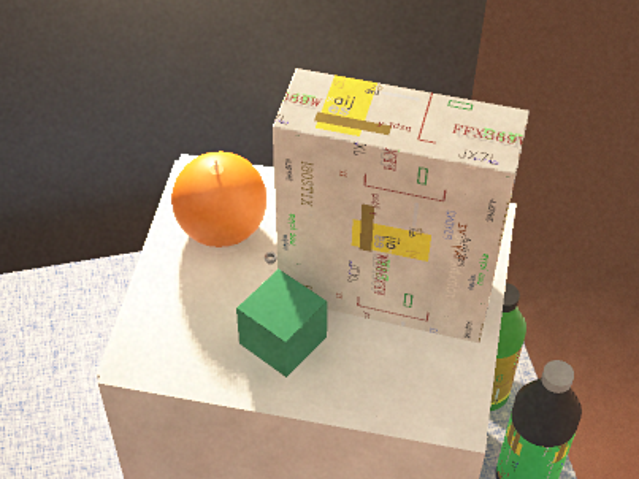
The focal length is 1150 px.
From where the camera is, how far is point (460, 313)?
93.6 cm

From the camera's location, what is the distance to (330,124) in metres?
0.827

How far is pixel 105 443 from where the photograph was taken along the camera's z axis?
133.5cm

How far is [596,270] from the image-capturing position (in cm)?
256.1

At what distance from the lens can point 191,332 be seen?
3.170 ft

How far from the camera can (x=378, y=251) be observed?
35.54 inches

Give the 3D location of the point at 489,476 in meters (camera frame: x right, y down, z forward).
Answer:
(0.193, 0.270, 1.314)

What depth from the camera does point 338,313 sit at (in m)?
0.980

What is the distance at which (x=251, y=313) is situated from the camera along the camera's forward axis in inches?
36.05

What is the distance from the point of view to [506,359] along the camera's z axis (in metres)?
1.282
